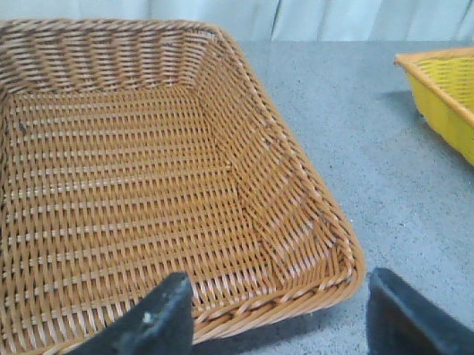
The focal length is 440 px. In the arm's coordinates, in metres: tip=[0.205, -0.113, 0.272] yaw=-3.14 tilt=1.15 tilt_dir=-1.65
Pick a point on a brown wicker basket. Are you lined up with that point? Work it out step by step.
Brown wicker basket: pixel (148, 160)
Going straight down, the gripper lands: below the image
Error right in the image ≈ -0.079 m
Error up in the image ≈ 0.223 m
Image right, in the arm's axes = (cos(yaw), sin(yaw)) = (cos(-3.14), sin(-3.14)) = (-1.000, -0.002)
Image up, in the arm's axes = (-sin(yaw), cos(yaw)) = (0.002, -1.000)
Move = error right × image right + error up × image up = -0.079 × (-1.000, -0.002) + 0.223 × (0.002, -1.000) = (0.079, -0.223) m
Goal = tip + move = (0.205, -0.113) + (0.079, -0.223) = (0.284, -0.336) m
Length of the move = √(0.079² + (-0.223)²) = 0.237 m
Lined up (within 0.02 m)? 0.237 ≥ 0.02, so no
